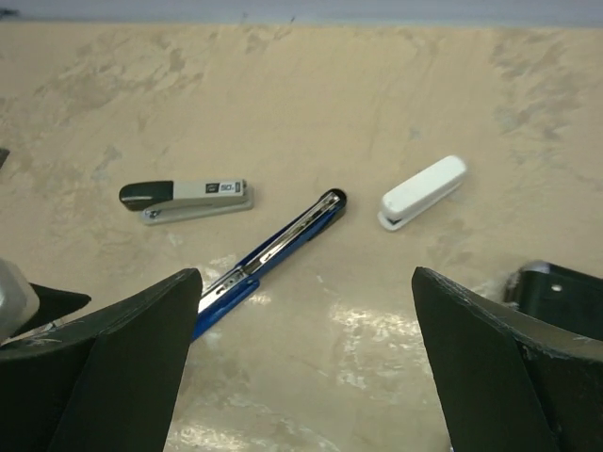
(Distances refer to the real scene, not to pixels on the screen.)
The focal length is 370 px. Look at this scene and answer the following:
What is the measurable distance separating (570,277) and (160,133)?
514 millimetres

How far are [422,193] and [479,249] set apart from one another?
0.09 meters

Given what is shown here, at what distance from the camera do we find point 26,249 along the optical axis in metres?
0.49

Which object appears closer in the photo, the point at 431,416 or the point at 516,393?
the point at 516,393

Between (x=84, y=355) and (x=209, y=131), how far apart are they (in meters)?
0.48

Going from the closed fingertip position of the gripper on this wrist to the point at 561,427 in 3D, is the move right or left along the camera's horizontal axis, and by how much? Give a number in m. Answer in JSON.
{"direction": "right", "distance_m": 0.046}

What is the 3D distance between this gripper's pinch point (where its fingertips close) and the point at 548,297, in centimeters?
26.6

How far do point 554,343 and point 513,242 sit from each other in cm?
36.7

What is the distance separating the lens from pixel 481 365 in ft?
0.30

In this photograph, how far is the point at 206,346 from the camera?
41.0cm

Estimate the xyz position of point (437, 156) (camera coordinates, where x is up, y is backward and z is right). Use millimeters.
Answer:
(90, -444, 154)

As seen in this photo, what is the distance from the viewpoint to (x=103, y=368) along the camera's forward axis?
0.262 ft

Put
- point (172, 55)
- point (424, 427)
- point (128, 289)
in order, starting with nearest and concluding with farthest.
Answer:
point (424, 427) < point (128, 289) < point (172, 55)

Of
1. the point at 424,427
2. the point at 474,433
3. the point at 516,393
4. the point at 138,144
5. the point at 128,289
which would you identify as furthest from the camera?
the point at 138,144

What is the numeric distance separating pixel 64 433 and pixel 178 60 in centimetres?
60.1

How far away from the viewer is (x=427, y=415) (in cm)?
35.4

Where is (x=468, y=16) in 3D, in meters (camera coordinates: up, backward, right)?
(0.299, -0.509, 0.222)

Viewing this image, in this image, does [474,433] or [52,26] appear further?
[52,26]

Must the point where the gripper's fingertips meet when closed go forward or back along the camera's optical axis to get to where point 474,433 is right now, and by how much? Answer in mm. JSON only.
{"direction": "back", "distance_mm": 54}

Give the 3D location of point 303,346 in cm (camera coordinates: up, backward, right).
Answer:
(-12.1, -39.4, -0.6)

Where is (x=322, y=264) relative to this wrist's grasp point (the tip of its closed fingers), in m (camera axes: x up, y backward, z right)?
(-0.019, -0.272, 0.017)

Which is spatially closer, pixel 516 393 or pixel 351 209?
pixel 516 393

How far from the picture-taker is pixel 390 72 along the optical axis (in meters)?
0.50

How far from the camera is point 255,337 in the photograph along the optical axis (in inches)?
15.95

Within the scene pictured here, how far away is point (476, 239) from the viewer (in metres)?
0.40

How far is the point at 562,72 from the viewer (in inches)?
17.98

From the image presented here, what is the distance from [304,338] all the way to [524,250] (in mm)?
252
